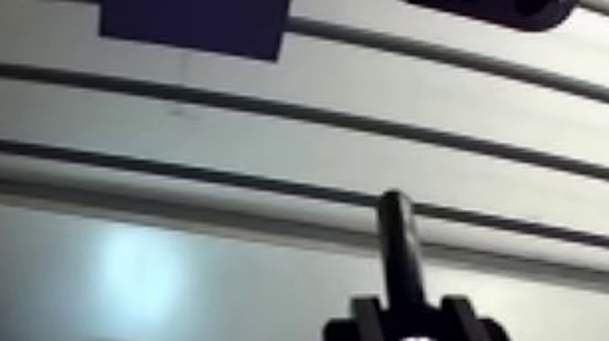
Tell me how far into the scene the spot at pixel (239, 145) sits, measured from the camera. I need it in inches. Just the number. 16.5
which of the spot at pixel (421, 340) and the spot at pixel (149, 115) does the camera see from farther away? spot at pixel (149, 115)
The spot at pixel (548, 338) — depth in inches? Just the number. 19.7
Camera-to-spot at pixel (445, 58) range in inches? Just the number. 15.6
